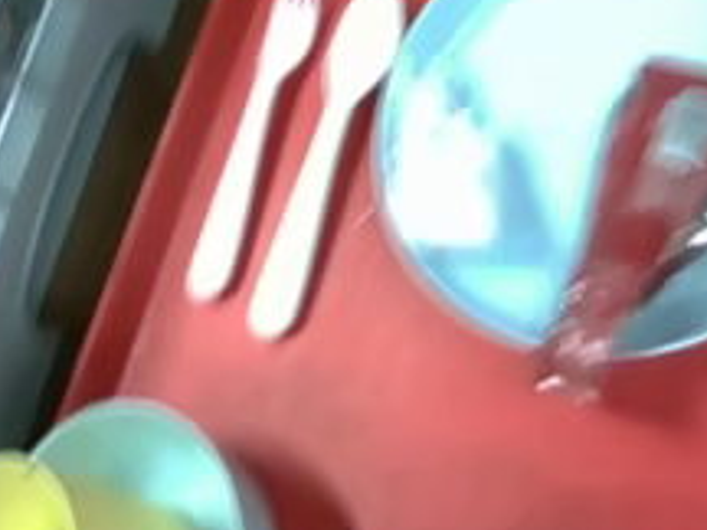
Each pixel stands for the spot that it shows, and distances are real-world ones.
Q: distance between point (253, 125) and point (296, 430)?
About 136 millimetres, straight-line.
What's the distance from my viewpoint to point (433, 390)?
Roughly 413 millimetres from the viewpoint.
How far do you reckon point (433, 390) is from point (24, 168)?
About 208 millimetres apart.
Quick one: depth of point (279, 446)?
It's about 437 millimetres away.
